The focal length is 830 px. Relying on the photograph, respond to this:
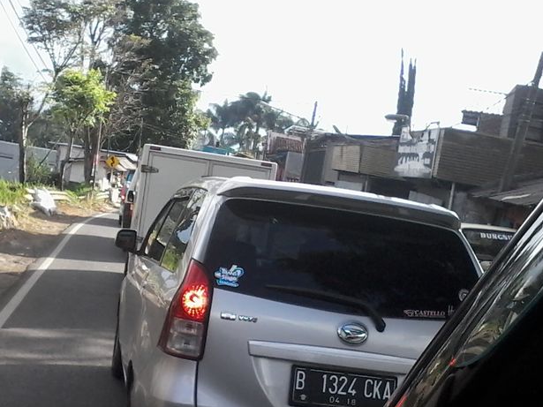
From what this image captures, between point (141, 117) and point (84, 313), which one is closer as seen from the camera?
point (84, 313)

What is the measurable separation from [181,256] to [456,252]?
4.38 feet

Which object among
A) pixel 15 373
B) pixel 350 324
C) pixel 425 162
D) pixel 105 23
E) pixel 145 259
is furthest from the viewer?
pixel 105 23

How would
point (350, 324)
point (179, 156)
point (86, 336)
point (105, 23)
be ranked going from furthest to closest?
point (105, 23) → point (179, 156) → point (86, 336) → point (350, 324)

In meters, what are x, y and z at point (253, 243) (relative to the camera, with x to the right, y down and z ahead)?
(-0.08, 0.18, 3.85)

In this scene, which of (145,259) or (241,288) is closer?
(241,288)

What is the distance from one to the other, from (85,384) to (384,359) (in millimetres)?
3913

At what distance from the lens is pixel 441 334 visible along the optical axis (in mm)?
1416

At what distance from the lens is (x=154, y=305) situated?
169 inches

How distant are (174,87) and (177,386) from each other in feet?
149

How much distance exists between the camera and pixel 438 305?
12.8 feet

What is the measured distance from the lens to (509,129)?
31215 millimetres

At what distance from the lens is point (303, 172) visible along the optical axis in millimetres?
48603

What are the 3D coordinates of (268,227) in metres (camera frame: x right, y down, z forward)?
(-0.01, 0.11, 3.85)

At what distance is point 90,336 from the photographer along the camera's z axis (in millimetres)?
8975

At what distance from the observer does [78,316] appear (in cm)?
1016

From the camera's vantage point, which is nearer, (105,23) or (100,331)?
(100,331)

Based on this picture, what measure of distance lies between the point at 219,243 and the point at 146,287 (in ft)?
3.83

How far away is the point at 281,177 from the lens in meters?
46.1

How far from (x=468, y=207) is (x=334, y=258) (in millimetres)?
23059

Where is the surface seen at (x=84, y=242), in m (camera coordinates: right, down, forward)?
(-4.62, 0.96, 20.20)

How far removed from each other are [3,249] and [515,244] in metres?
17.1

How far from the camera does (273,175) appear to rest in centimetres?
1410
